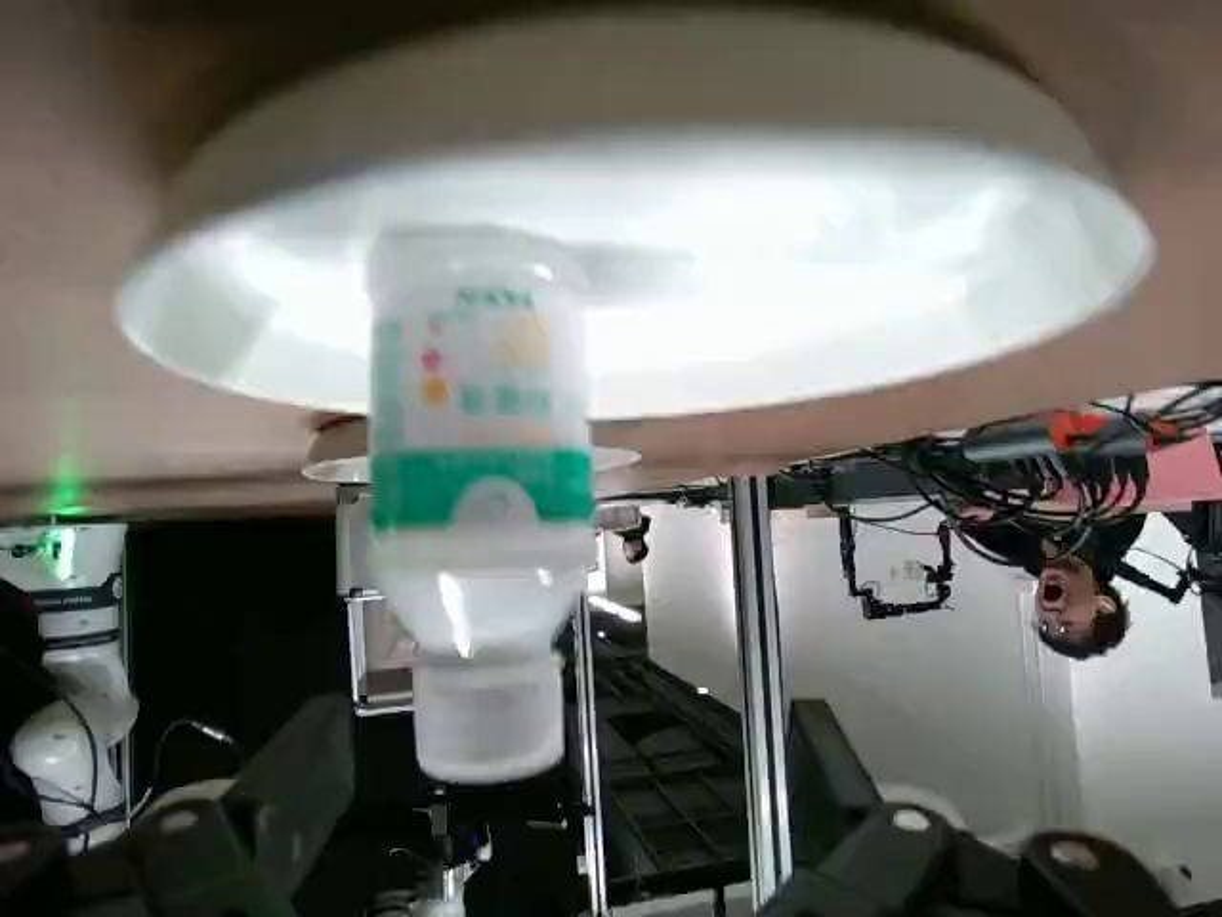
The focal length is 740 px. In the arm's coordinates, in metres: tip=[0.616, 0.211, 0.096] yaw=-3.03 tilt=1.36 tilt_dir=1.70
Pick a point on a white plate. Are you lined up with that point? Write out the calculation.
White plate: pixel (804, 205)
Going straight down, the gripper lands at: (572, 675)
Offset right in the image ≈ 0.051 m
Offset up in the image ≈ 0.033 m
Image right, in the arm's axes = (cos(yaw), sin(yaw)) = (cos(-3.03), sin(-3.03)) = (-0.994, -0.111)
Image up, in the arm's axes = (-sin(yaw), cos(yaw)) = (0.111, -0.994)
Move = offset right × image right + offset up × image up = 0.051 × (-0.994, -0.111) + 0.033 × (0.111, -0.994) = (-0.047, -0.038) m
Goal = tip + move = (0.616, 0.211) + (-0.047, -0.038) = (0.569, 0.173) m
Length of the move = √((-0.047)² + (-0.038)²) = 0.060 m
Lined up (within 0.02 m)? 0.060 ≥ 0.02, so no
